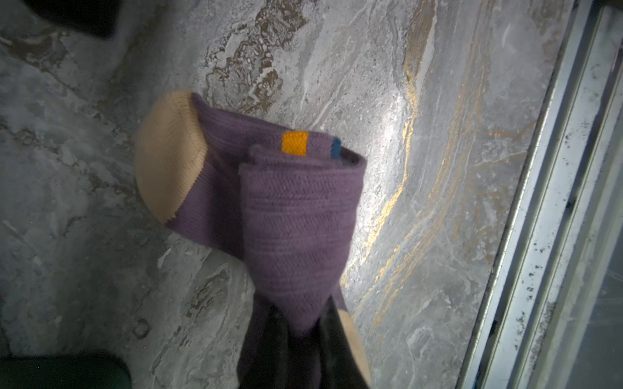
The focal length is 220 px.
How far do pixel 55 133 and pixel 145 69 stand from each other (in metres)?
0.067

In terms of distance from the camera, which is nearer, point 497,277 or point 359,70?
point 359,70

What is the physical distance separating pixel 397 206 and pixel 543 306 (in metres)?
0.145

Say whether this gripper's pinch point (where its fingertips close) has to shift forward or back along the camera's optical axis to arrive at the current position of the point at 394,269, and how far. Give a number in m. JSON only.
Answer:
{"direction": "forward", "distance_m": 0.067}

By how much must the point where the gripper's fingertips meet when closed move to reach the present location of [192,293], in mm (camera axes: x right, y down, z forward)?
(-79, 22, 58)

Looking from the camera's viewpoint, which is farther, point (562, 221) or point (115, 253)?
point (562, 221)

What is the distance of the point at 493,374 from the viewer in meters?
0.177

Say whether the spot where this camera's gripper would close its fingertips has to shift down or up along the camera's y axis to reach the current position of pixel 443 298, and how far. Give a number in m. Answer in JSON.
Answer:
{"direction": "down", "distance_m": 0.032}

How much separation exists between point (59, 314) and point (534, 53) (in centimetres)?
36.7

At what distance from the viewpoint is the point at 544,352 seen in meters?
0.176

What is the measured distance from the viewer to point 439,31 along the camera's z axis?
5.72 inches

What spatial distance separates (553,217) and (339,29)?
205 millimetres

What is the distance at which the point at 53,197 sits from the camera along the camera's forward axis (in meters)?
0.138

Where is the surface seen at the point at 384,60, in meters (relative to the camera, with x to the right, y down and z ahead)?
(0.052, -0.076, 0.144)

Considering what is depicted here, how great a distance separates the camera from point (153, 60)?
13.4 centimetres

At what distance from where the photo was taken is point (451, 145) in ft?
0.507

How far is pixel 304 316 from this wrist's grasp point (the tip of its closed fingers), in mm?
22

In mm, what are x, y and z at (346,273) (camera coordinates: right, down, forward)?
(29, 62, 159)

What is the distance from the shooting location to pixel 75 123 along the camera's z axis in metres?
0.135

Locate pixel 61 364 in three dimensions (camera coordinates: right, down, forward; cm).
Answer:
(-15.8, 11.1, 14.1)

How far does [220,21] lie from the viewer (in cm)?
13.5

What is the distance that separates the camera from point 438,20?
0.144 meters

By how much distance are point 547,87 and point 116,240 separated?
0.315m

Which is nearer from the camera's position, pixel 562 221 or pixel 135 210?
pixel 135 210

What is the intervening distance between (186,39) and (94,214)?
0.394 ft
